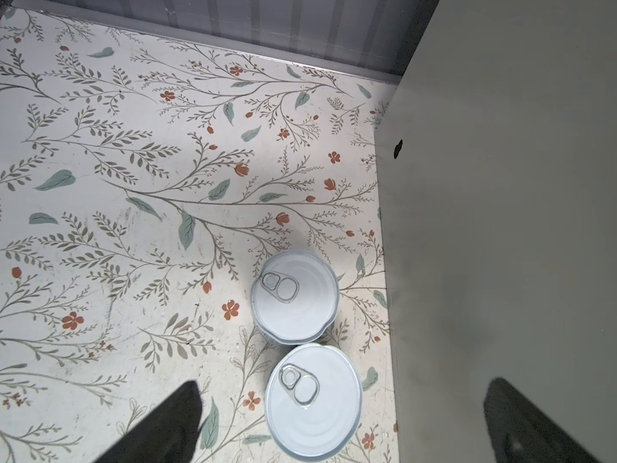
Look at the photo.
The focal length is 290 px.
[INFO] the can at (313, 390) grip opening: 74 millimeters.
[INFO] lens-to-can at (313, 390) distance: 222 millimeters.
